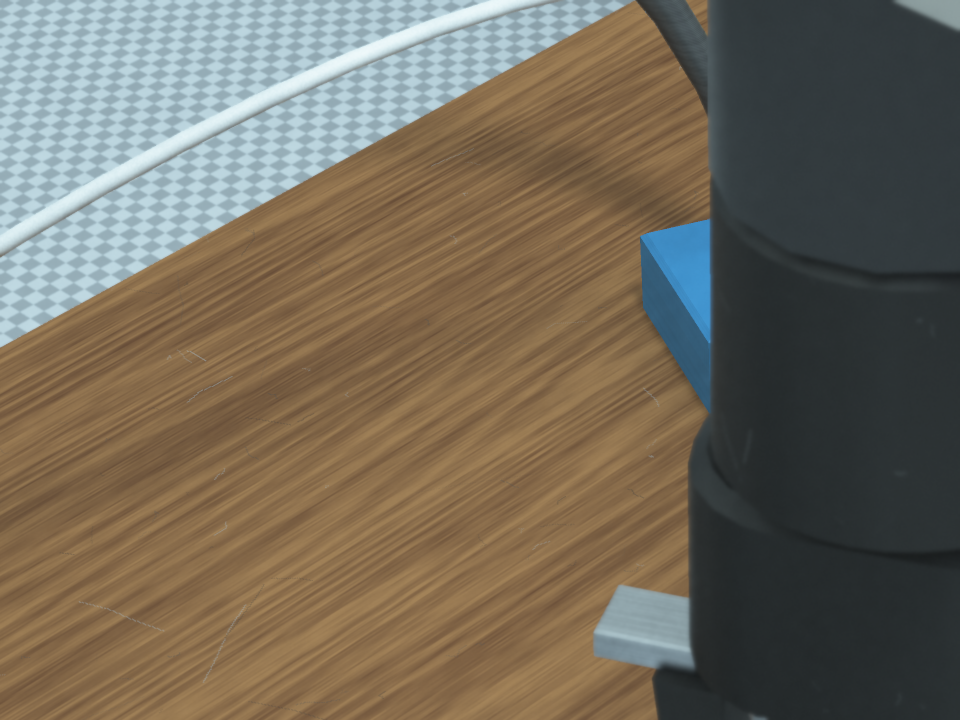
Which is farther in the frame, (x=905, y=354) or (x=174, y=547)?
(x=174, y=547)

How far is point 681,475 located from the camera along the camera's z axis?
123.5 cm

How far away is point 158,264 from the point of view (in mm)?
1357

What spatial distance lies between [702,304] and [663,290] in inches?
1.12

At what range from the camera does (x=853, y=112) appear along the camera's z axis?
0.52 meters

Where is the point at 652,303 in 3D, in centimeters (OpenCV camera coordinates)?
(6.0, -2.0, 129.8)

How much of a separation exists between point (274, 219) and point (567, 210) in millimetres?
108

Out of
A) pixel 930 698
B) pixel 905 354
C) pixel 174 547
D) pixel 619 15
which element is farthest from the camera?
pixel 619 15

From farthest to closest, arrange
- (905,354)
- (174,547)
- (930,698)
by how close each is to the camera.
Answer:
1. (174,547)
2. (930,698)
3. (905,354)

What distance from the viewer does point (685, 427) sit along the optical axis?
125.7cm

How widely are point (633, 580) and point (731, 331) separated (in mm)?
632

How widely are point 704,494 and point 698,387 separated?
67.7 cm

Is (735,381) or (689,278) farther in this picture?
(689,278)

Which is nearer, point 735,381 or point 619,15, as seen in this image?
point 735,381

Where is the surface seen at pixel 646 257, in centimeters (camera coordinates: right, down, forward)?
(5.8, -3.6, 129.3)

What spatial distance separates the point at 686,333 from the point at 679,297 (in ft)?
0.04

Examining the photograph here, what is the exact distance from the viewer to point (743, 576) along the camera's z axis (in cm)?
58.8

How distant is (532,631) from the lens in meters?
1.17

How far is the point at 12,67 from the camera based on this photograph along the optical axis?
3238 millimetres

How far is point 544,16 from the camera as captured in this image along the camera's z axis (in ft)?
10.68

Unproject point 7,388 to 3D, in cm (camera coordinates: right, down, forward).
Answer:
(-16.5, 1.0, 129.9)

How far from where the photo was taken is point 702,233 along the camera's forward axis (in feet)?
4.23

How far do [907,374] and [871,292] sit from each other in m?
0.01
